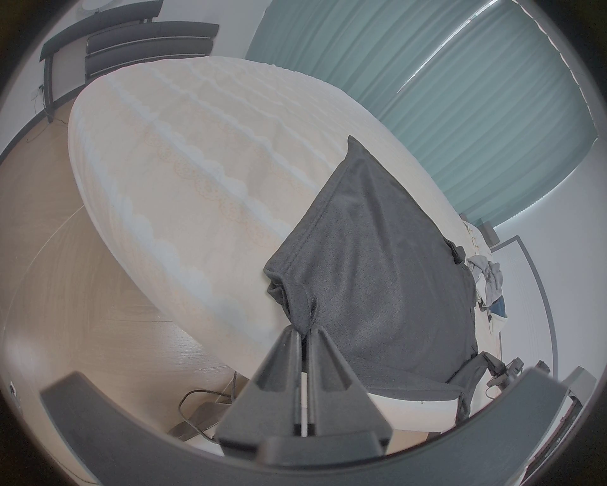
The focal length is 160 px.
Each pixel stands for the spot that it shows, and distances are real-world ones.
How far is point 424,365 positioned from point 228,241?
0.855 ft

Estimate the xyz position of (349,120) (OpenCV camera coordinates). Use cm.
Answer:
(15.0, -39.3, 44.1)

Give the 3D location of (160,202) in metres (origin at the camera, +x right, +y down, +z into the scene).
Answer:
(-0.105, -0.030, 0.097)

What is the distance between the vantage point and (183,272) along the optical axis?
93mm

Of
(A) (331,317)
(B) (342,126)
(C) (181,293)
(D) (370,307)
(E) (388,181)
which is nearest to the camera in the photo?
(C) (181,293)

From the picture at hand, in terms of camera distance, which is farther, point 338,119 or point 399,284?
point 338,119

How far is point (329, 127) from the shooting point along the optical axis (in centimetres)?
31.2

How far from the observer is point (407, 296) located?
0.596ft

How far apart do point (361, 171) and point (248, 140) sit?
0.637 ft

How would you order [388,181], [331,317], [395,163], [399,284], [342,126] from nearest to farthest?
[331,317] < [399,284] < [388,181] < [342,126] < [395,163]

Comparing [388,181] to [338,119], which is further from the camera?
[338,119]

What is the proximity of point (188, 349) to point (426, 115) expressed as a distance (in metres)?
2.030

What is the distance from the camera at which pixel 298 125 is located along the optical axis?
0.800ft

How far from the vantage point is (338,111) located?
1.457 ft

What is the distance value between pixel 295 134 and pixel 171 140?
0.173 m

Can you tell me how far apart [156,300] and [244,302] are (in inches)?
2.83

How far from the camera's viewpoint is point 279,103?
0.851ft

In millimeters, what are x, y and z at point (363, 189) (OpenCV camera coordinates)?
(94, -84, 238)

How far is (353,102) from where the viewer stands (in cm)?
78.1

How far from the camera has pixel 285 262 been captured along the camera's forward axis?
12.5 cm

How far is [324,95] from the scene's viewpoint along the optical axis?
1.639 ft

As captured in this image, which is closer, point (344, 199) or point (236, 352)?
point (236, 352)

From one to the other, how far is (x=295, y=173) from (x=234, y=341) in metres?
0.174
